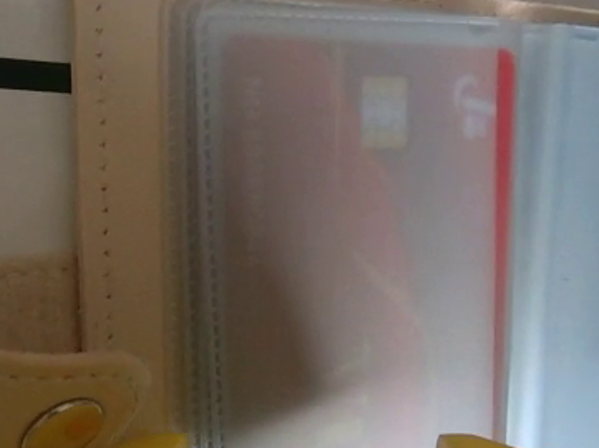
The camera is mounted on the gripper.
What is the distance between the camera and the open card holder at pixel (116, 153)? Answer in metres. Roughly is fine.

0.09 m

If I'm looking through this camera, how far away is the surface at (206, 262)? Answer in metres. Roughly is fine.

0.10 m

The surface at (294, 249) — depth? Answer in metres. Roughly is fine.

0.10 m

